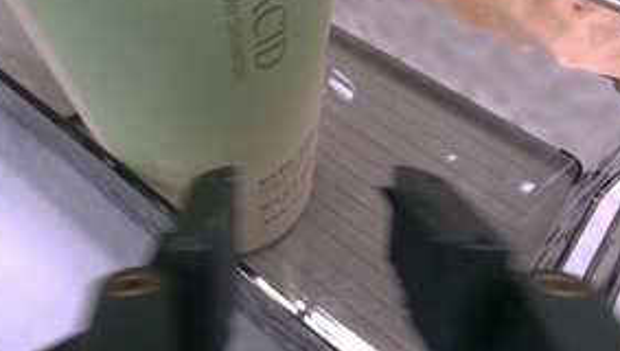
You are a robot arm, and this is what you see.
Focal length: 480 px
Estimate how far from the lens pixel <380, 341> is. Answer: The camera sees pixel <380, 341> at a depth of 0.186 m.
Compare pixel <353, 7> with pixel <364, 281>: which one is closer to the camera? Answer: In this photo, of pixel <353, 7> and pixel <364, 281>, the one closer to the camera is pixel <364, 281>.
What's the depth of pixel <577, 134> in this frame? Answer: Pixel <577, 134> has a depth from the camera of 0.217 m.
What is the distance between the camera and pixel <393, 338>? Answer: Looking through the camera, pixel <393, 338> is about 0.186 m away.
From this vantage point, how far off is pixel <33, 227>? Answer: The photo places pixel <33, 227> at a depth of 0.202 m.
